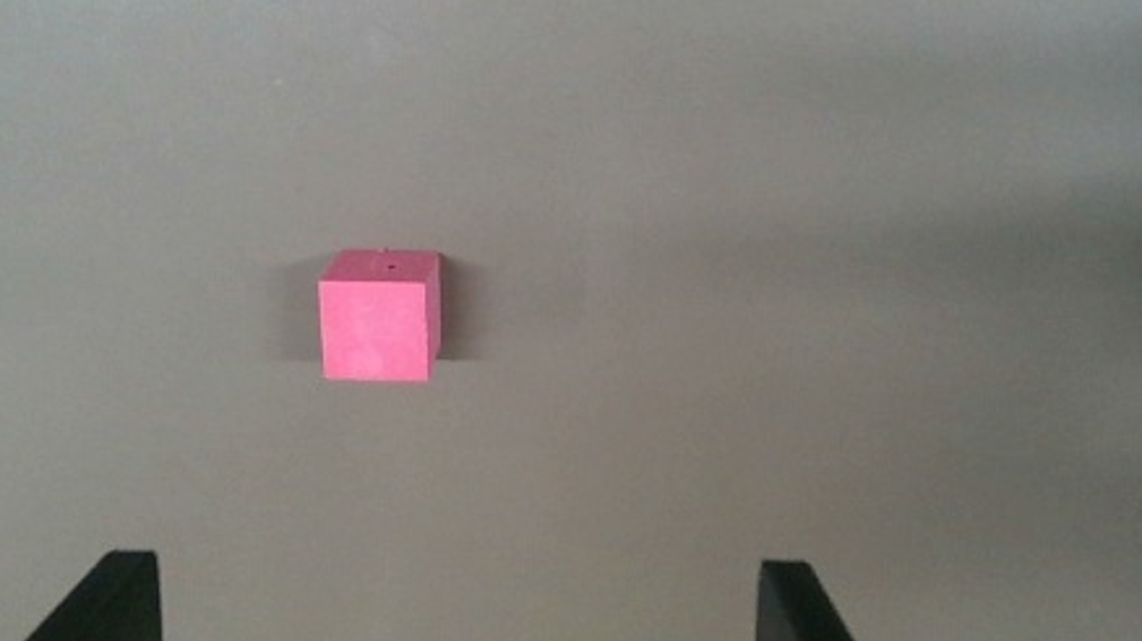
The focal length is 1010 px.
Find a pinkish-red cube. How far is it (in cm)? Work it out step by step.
Position in the image: (379, 295)
Edge pixels: (379, 251), (379, 379)
Size in pixels = 379 − 251 = 128 px
Real size ≈ 7.5 cm
Depth = focal length × real size ÷ size in pixels = 1010 × 7.5 ÷ 128 = 59.2 cm
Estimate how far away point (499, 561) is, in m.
0.66
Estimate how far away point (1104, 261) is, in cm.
59.7
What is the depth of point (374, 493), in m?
0.65
